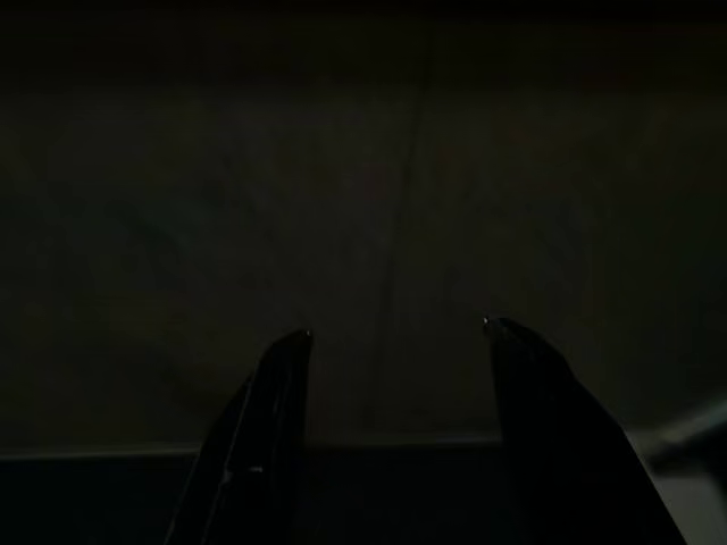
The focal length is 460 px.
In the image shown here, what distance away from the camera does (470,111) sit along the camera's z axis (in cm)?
28.6

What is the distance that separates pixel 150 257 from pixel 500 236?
288mm

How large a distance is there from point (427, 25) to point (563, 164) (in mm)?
146

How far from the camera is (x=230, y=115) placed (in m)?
0.276

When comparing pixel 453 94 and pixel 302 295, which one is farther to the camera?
pixel 302 295

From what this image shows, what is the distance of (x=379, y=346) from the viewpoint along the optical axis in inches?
19.63

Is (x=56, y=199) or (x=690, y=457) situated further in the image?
(x=690, y=457)

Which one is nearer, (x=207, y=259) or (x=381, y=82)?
(x=381, y=82)

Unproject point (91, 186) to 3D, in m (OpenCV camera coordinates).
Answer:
(-0.186, -0.051, 0.316)

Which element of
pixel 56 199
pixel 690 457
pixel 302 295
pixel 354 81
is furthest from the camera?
pixel 690 457

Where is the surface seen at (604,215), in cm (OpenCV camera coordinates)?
(19.4, -3.7, 36.5)

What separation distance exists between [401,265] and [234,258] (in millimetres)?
141

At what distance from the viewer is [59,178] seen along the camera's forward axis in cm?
30.9

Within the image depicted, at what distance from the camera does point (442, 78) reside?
0.267 m

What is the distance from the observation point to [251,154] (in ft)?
0.988

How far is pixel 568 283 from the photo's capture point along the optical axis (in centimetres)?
43.1

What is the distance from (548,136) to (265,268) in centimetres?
24.1

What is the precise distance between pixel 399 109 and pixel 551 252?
20.1 cm

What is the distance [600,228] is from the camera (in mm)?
377

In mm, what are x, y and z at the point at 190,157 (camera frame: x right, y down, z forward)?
(-112, -68, 300)

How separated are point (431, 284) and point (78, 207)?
0.288m

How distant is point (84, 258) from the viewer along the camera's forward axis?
1.234 ft

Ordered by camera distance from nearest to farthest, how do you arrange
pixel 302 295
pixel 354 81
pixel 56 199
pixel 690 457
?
1. pixel 354 81
2. pixel 56 199
3. pixel 302 295
4. pixel 690 457
